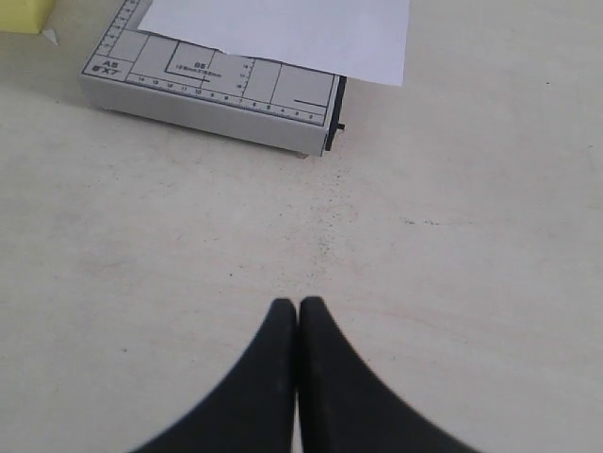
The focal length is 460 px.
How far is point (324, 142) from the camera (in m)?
0.33
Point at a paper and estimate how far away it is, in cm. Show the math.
Location: (352, 38)
Endpoints: (188, 42), (405, 42)
Apparent size = 405 - 188 = 217 px
Physical size ≈ 16.9 cm
Depth = focal length * physical size / apparent size = 460 * 16.9 / 217 = 35.8 cm
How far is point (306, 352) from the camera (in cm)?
9.1
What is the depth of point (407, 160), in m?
0.36
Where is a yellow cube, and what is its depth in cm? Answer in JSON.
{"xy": [22, 16], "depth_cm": 37.9}
